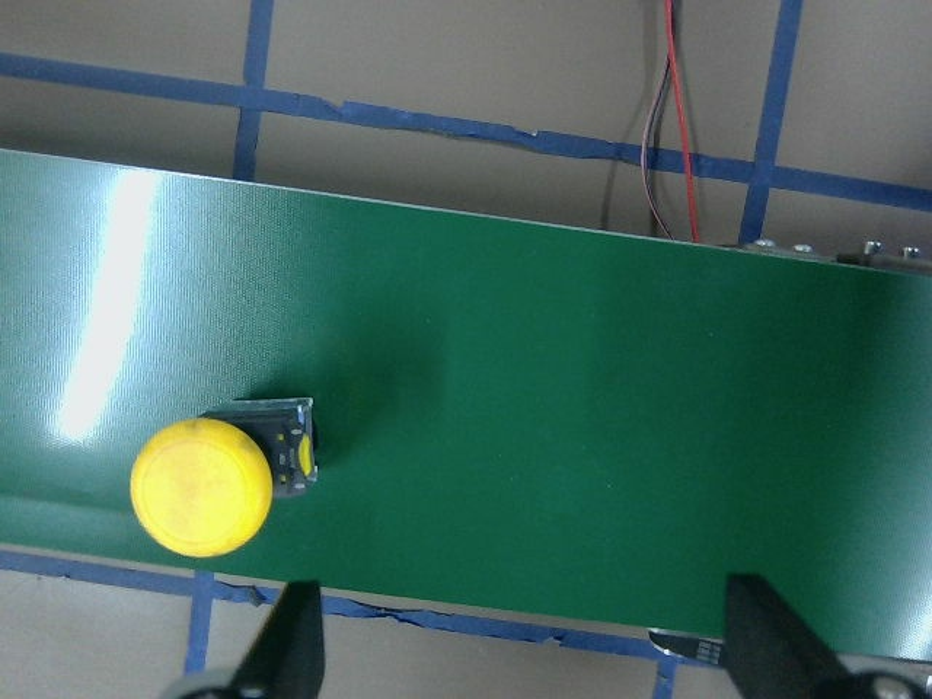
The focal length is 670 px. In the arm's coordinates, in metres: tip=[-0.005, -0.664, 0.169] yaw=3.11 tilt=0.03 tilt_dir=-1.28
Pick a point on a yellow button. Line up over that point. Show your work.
Yellow button: pixel (200, 485)
Going straight down, the gripper lands at: (503, 485)
Offset right in the picture: about -0.094 m
Offset up in the picture: about 0.017 m
Picture right, in the arm's axes = (cos(yaw), sin(yaw)) = (cos(3.11), sin(3.11)) = (-1.000, 0.032)
Picture up, in the arm's axes = (-sin(yaw), cos(yaw)) = (-0.032, -1.000)
Move = offset right * picture right + offset up * picture up = -0.094 * (-1.000, 0.032) + 0.017 * (-0.032, -1.000) = (0.093, -0.020) m
Goal = tip + move = (-0.005, -0.664) + (0.093, -0.020) = (0.088, -0.684) m
Length of the move = sqrt(0.093^2 + (-0.020)^2) = 0.095 m
Lined up before the move (within 0.02 m)? 0.095 >= 0.02, so no
